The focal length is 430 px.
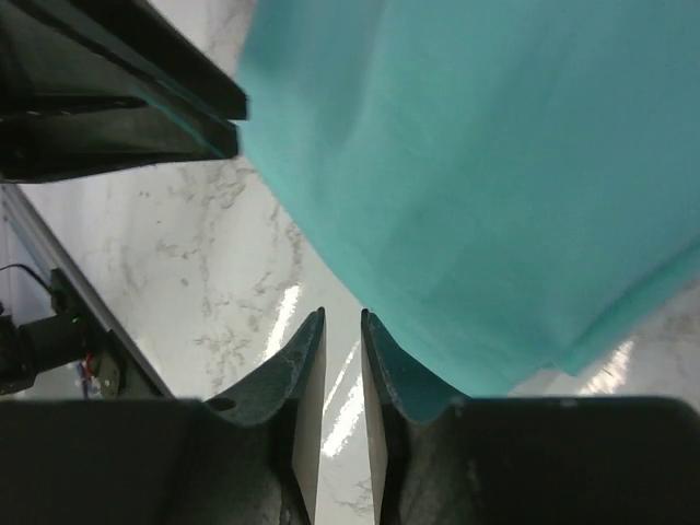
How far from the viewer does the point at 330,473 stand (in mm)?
299

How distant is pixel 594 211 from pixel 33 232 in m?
0.715

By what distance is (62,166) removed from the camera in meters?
0.154

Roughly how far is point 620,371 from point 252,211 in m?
0.227

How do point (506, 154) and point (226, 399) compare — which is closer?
point (226, 399)

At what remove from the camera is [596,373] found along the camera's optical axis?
0.174m

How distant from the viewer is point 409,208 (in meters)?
0.198

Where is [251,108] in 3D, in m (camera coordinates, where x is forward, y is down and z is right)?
(0.243, -0.088, -0.055)

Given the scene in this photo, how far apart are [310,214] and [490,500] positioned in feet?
0.706

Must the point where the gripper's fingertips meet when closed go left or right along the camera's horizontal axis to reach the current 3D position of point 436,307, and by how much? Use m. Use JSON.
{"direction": "right", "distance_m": 0.045}

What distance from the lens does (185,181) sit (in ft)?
1.102

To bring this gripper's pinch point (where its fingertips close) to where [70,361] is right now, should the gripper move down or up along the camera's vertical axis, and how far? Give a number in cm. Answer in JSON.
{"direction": "down", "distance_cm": 10.0}

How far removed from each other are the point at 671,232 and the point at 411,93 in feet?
0.362

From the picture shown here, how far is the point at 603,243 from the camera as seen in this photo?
0.151 meters

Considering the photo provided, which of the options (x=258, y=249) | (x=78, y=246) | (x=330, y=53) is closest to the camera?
(x=330, y=53)

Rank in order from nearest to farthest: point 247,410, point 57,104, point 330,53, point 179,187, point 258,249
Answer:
point 247,410 < point 57,104 < point 330,53 < point 258,249 < point 179,187

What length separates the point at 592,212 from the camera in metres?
0.153

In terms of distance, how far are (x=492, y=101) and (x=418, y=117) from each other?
0.106 feet

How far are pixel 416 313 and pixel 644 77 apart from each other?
131mm

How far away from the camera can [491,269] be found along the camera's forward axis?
0.594ft

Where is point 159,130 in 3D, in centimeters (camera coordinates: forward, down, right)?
(15.4, -4.8, -6.8)

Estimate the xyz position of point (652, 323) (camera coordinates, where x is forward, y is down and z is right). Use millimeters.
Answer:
(158, 22, 114)

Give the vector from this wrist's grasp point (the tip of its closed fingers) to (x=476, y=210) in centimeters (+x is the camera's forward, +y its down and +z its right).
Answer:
(3.1, -4.3, 5.6)

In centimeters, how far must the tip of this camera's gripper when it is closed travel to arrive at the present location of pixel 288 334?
15.5

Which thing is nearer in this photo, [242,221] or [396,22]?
[396,22]

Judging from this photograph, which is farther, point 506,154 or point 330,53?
point 330,53

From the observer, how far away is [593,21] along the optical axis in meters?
0.142
